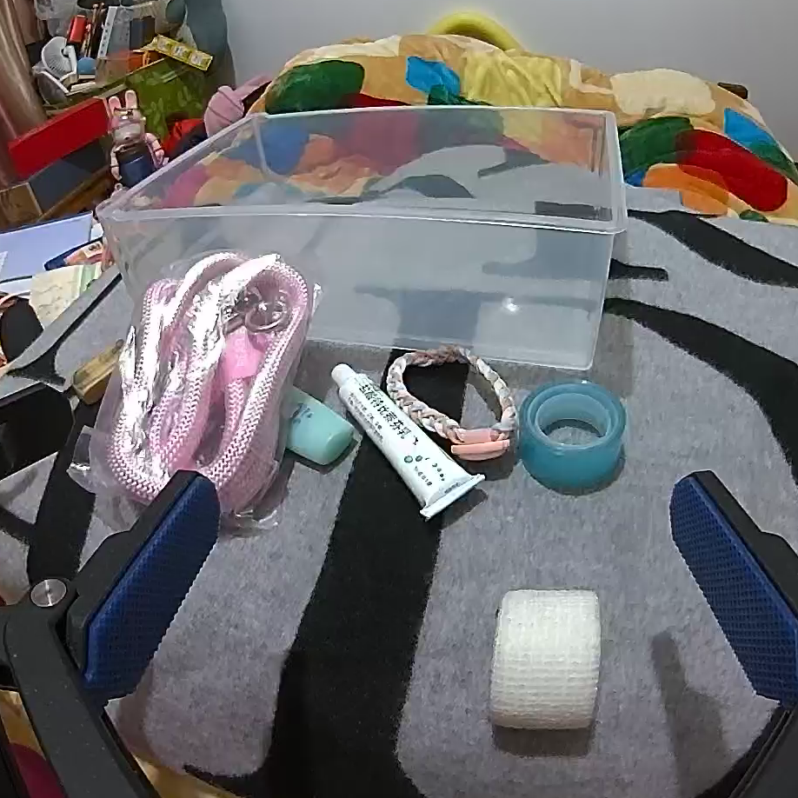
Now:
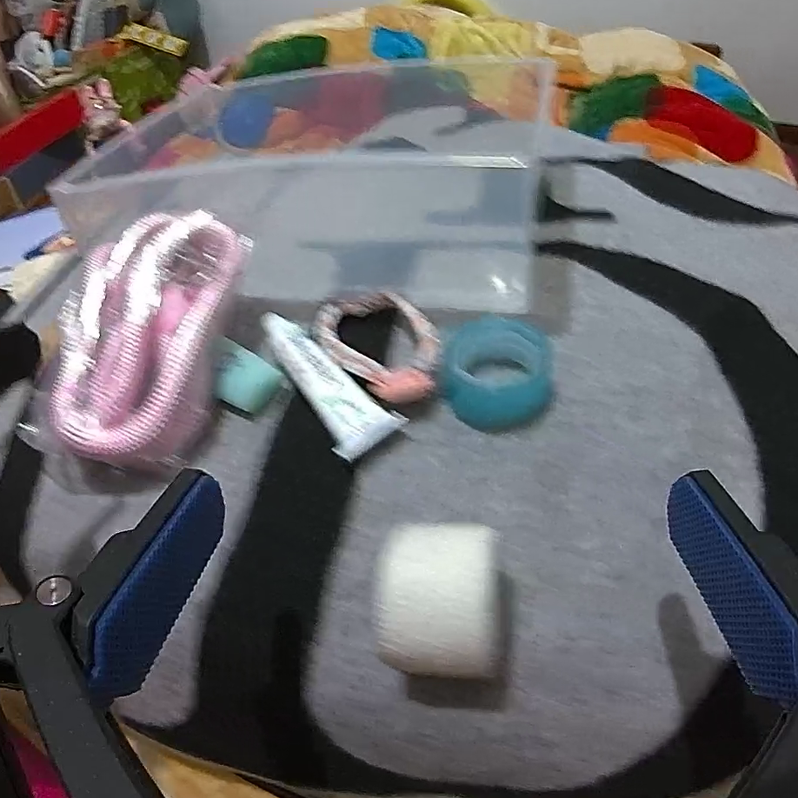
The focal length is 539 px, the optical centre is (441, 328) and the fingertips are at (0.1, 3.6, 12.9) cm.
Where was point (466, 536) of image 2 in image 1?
[571, 601]
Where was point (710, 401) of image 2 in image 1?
[764, 463]
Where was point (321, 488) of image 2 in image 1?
[398, 544]
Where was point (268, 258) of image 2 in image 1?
[328, 303]
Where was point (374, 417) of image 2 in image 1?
[451, 475]
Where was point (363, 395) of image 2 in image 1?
[439, 451]
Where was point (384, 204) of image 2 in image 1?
[443, 253]
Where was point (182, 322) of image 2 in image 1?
[251, 369]
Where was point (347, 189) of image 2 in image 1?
[406, 237]
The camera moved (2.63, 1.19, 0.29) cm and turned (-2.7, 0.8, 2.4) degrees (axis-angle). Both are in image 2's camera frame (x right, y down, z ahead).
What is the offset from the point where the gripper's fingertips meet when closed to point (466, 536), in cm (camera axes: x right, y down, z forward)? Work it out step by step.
Same point in image 1: (571, 601)
Lens distortion: too large to triangulate
Estimated depth ~ 11.3 cm
Right of the camera ~ 0.6 cm
Down from the camera ~ 4.6 cm
From the fingertips = (right, down, depth) - fingertips = (0.6, 4.6, 11.3) - (0.1, 3.6, 12.9) = (0.5, 1.0, -1.6) cm
Between the fingers? yes
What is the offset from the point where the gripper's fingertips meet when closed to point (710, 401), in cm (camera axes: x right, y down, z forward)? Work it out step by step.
Same point in image 1: (764, 463)
Lens distortion: too large to triangulate
Estimated depth ~ 17.6 cm
Right of the camera ~ 9.7 cm
Down from the camera ~ 2.6 cm
From the fingertips = (right, down, depth) - fingertips = (9.7, 2.6, 17.6) - (0.1, 3.6, 12.9) = (9.6, -1.0, 4.7) cm
Between the fingers? no
